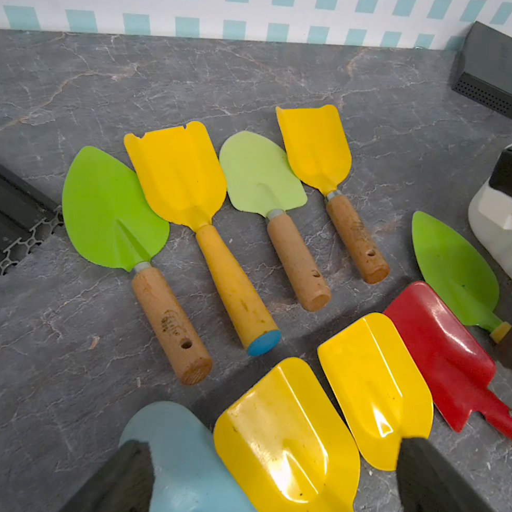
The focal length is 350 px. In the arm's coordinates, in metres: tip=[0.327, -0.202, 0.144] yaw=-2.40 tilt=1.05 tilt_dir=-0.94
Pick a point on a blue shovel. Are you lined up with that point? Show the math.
Blue shovel: at (187, 490)
Where the gripper would land if lowered straight down: (228, 483)
Gap right in the picture ≈ -0.022 m
Gap up in the picture ≈ -0.004 m
Picture right, in the arm's axes = (cos(yaw), sin(yaw)) = (cos(-2.40), sin(-2.40)) = (-0.737, -0.675)
Picture up, in the arm's axes = (-sin(yaw), cos(yaw)) = (0.675, -0.737)
Move = gap right · picture right + gap up · picture up = -0.022 · (-0.737, -0.675) + (-0.004) · (0.675, -0.737) = (0.014, 0.018) m
Target = tip + move = (0.327, -0.202) + (0.014, 0.018) = (0.341, -0.184) m
Distance to move = √(0.014² + 0.018²) = 0.023 m
Lined up (within 0.02 m)? 0.023 ≥ 0.02, so no
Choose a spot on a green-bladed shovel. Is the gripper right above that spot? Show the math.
Green-bladed shovel: at (455, 269)
Where the gripper would land if lowered straight down: (228, 483)
Gap right in the picture ≈ 0.196 m
Gap up in the picture ≈ 0.157 m
Picture right, in the arm's axes = (cos(yaw), sin(yaw)) = (cos(-2.40), sin(-2.40)) = (-0.737, -0.675)
Picture up, in the arm's axes = (-sin(yaw), cos(yaw)) = (0.675, -0.737)
Move = gap right · picture right + gap up · picture up = 0.196 · (-0.737, -0.675) + 0.157 · (0.675, -0.737) = (-0.038, -0.248) m
Target = tip + move = (0.327, -0.202) + (-0.038, -0.248) = (0.289, -0.450) m
Distance to move = √((-0.038)² + (-0.248)²) = 0.251 m
Lined up (within 0.02 m)? 0.251 ≥ 0.02, so no
